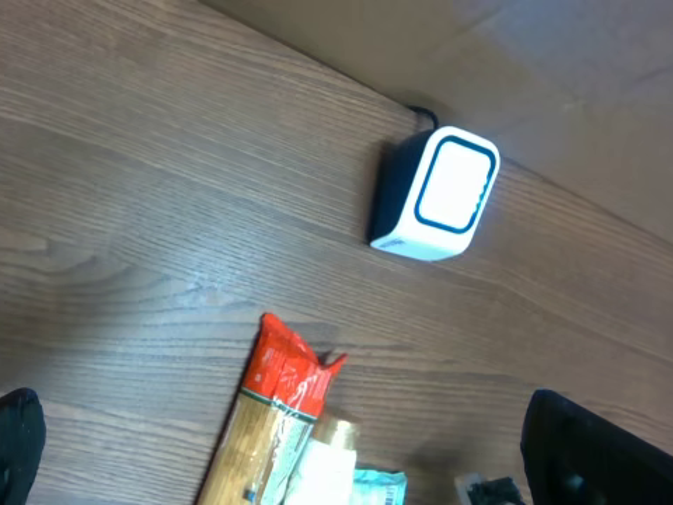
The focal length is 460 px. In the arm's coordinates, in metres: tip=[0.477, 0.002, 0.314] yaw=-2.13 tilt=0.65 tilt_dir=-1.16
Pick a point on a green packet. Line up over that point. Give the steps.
Green packet: pixel (377, 483)
Where the gripper would land: (123, 314)
Offset right in the picture ≈ 0.247 m
Offset up in the picture ≈ -0.171 m
Picture right, in the arm's axes = (cos(yaw), sin(yaw)) = (cos(-2.13), sin(-2.13)) = (-0.531, -0.848)
Picture up, in the arm's axes = (-sin(yaw), cos(yaw)) = (0.848, -0.531)
Move = offset right · picture right + offset up · picture up = 0.247 · (-0.531, -0.848) + (-0.171) · (0.848, -0.531) = (-0.276, -0.119) m
New position = tip + move = (0.477, 0.002) + (-0.276, -0.119) = (0.201, -0.117) m
Distance to move = √((-0.276)² + (-0.119)²) = 0.301 m
Lined up before moving (within 0.02 m)? 0.301 ≥ 0.02, so no
